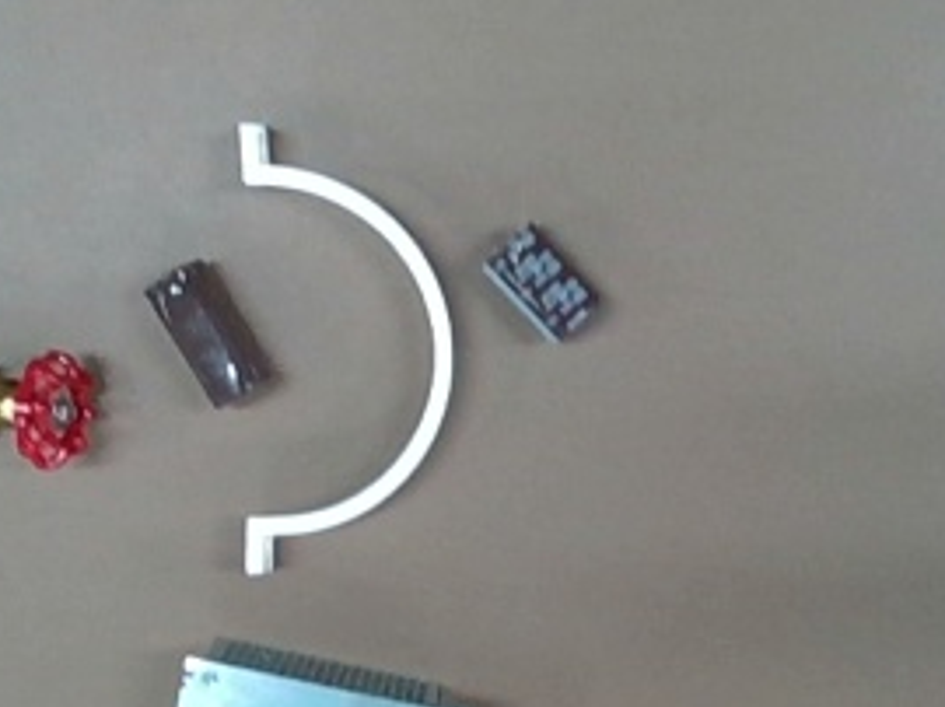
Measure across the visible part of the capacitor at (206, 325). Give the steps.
Real size ≈ 6.6 cm
Opposite edges: (174, 271), (251, 401)
Size in the image = √((251 − 174)² + (401 − 271)²) = 151 px
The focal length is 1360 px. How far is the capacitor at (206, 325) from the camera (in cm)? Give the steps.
Depth = focal length × real size ÷ size in the image = 1360 × 6.6 ÷ 151 = 59.4 cm
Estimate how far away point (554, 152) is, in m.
0.602
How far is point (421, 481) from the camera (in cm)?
62.5
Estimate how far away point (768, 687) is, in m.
0.636
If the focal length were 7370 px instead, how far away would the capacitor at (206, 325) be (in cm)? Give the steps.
Depth = focal length × real size ÷ size in the image = 7370 × 6.6 ÷ 151 = 322.1 cm
